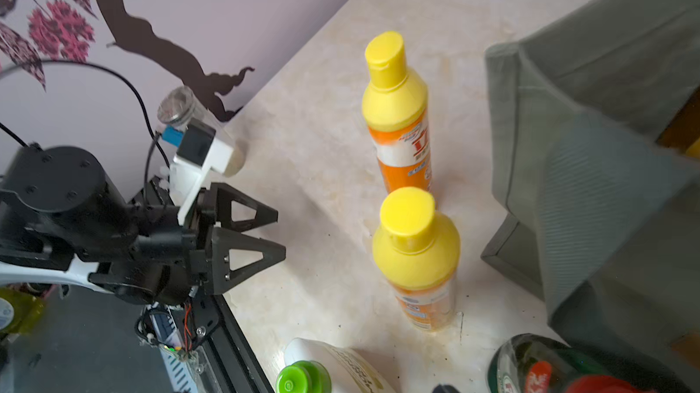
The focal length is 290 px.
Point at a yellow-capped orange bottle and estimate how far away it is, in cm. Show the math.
Pixel: (394, 107)
Endpoints: (363, 113), (426, 110)
Apparent size = √((426 − 363)² + (113 − 110)²) = 63 px
Real size ≈ 5.1 cm
Distance = focal length × real size ÷ apparent size = 290 × 5.1 ÷ 63 = 23.5 cm
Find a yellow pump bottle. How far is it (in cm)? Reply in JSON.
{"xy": [417, 236], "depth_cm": 15.5}
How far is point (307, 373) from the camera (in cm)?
19.0
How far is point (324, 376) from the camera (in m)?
0.203
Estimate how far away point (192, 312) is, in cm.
48.9
